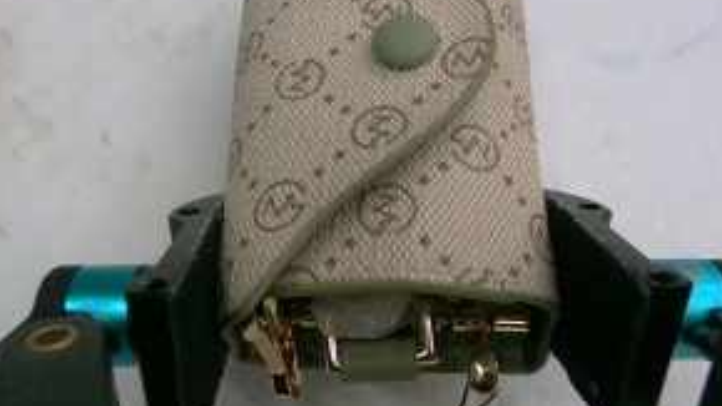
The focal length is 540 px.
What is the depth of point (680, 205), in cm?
13.3
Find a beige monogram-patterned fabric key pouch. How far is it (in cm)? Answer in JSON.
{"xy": [387, 267], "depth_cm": 8.0}
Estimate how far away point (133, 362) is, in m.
0.081
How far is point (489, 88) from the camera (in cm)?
9.1
